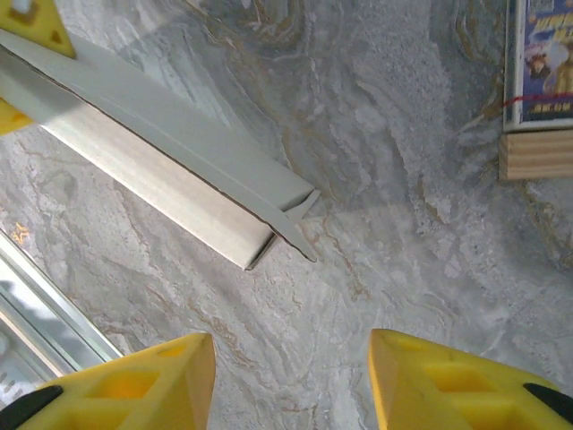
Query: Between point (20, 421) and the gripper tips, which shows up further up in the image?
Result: The gripper tips.
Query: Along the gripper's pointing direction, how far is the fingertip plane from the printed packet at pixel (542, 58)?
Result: 16.5 cm.
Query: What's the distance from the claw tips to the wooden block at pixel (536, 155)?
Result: 21.9 cm.
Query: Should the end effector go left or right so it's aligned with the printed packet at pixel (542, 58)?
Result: Right.
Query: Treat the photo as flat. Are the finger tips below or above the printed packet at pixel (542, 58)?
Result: Below.
